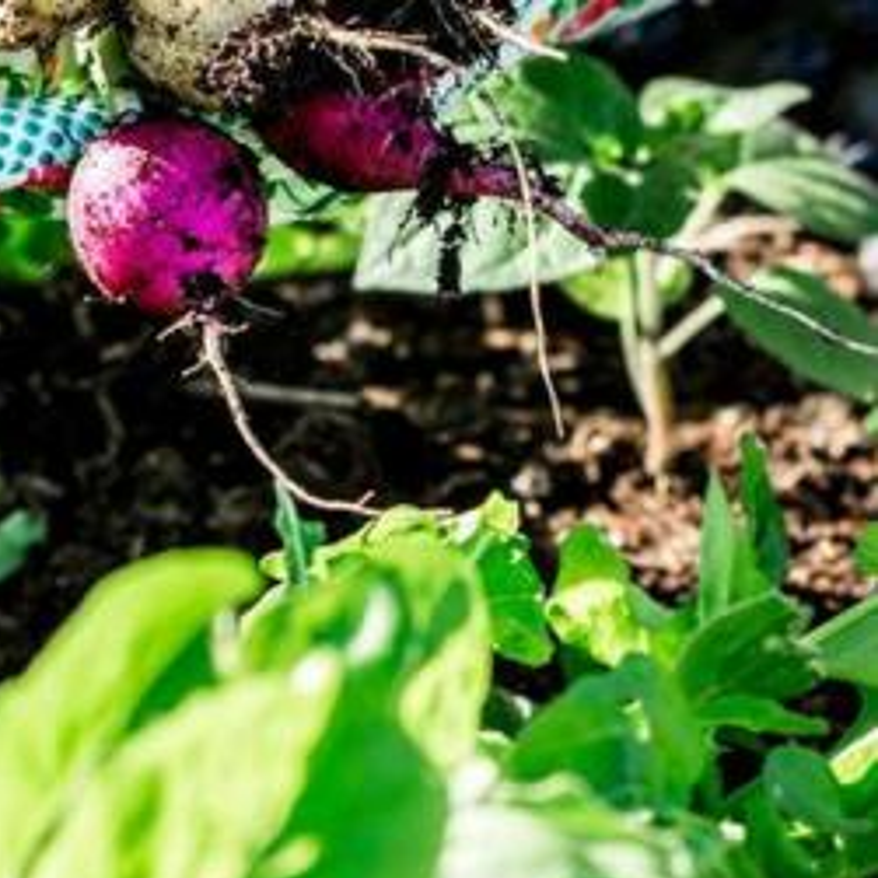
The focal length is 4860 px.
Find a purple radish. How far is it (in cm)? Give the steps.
Location: (176, 239)
Edge pixels: (127, 127), (306, 501)
Size in pixels = √((306 − 127)² + (501 − 127)²) = 415 px
Actual size ≈ 6.7 cm
Depth = focal length × actual size / size in pixels = 4860 × 6.7 / 415 = 78.5 cm
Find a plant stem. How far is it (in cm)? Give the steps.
Location: (648, 362)
Edge pixels: (638, 253), (662, 473)
Size in pixels = √((662 − 638)² + (473 − 253)²) = 221 px
Actual size ≈ 4.3 cm
Depth = focal length × actual size / size in pixels = 4860 × 4.3 / 221 = 94.6 cm
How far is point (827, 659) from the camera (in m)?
0.723
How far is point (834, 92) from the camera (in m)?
1.128
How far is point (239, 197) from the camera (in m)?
0.782
